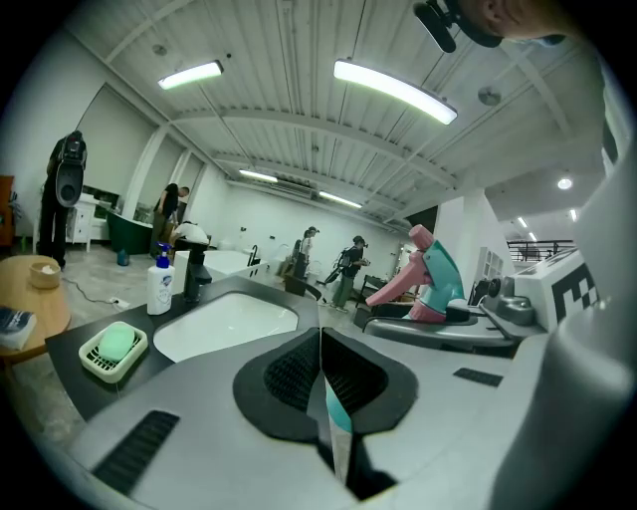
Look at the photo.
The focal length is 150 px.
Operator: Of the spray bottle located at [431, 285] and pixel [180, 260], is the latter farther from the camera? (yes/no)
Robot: yes
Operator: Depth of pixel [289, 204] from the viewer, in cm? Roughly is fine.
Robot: 463 centimeters
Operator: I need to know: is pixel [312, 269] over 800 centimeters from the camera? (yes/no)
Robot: no
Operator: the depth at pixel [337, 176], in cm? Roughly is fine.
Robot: 338 centimeters
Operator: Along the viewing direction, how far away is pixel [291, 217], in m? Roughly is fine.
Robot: 4.65 meters
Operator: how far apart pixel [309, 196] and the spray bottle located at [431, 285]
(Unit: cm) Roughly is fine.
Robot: 472 centimeters
